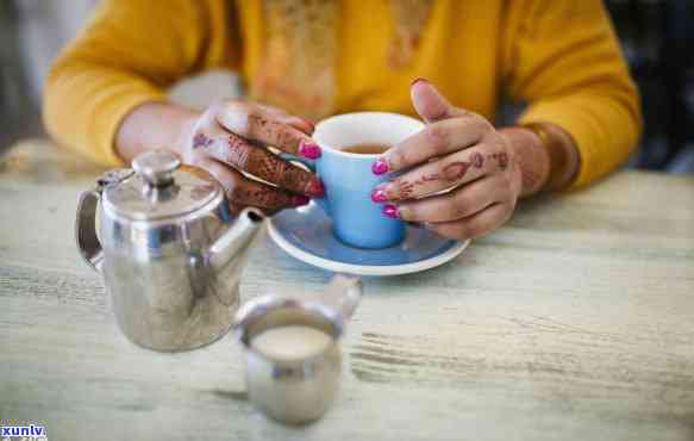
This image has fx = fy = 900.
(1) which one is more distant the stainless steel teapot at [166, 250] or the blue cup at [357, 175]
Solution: I think the blue cup.
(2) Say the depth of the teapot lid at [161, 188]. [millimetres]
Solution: The camera is 560 mm from the teapot lid at [161, 188].
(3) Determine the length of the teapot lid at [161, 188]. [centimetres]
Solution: I make the teapot lid at [161, 188] about 7.2 cm.
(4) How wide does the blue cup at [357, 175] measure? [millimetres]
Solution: Something like 82 mm.
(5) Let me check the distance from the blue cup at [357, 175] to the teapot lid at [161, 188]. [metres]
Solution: Roughly 0.159 m.
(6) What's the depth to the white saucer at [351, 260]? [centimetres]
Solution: About 68.9 cm.
